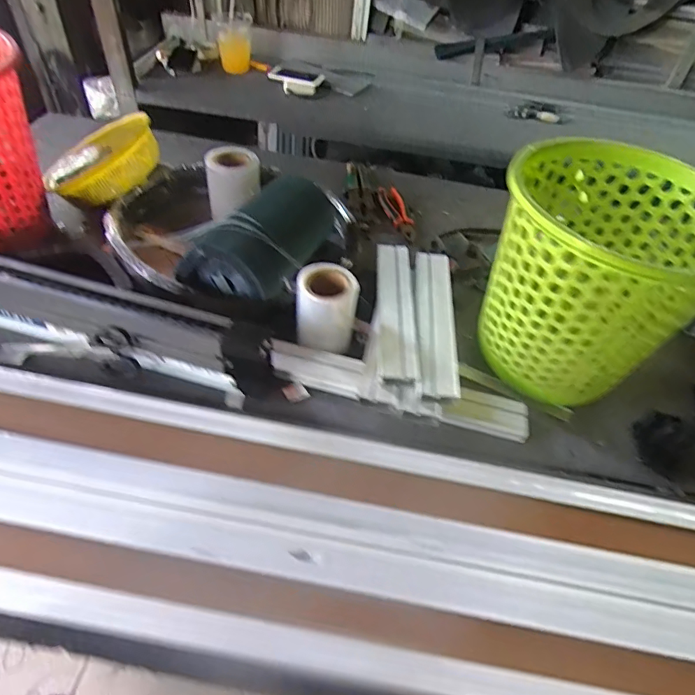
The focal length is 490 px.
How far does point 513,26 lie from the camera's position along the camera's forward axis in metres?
1.575

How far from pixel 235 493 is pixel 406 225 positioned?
0.550 m

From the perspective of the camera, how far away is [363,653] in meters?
0.401

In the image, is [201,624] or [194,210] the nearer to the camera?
[201,624]

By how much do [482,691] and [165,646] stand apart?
10.27 inches

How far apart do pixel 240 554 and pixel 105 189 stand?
20.32 inches

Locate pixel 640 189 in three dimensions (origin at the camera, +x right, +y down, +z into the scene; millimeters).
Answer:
(354, -190, 587)

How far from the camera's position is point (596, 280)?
1.454 ft

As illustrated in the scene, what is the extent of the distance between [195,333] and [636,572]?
50.6 cm

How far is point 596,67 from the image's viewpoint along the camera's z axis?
1.563 metres

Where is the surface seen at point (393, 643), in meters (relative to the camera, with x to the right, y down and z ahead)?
(0.039, 0.248, 0.408)

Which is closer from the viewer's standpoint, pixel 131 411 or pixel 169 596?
pixel 169 596

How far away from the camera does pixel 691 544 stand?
19.74 inches

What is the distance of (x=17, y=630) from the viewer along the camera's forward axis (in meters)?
0.402

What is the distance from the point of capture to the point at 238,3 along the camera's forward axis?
1630 millimetres

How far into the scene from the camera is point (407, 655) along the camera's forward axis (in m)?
0.401

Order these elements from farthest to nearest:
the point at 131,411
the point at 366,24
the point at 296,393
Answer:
the point at 366,24 → the point at 296,393 → the point at 131,411

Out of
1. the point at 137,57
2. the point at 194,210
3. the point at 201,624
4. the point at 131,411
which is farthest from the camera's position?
the point at 137,57

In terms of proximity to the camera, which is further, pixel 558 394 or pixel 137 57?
pixel 137 57

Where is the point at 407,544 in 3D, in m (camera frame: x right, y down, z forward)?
(0.057, 0.187, 0.460)

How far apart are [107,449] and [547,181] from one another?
581mm

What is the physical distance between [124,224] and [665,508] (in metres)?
0.760

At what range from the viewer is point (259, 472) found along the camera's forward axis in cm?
50.2
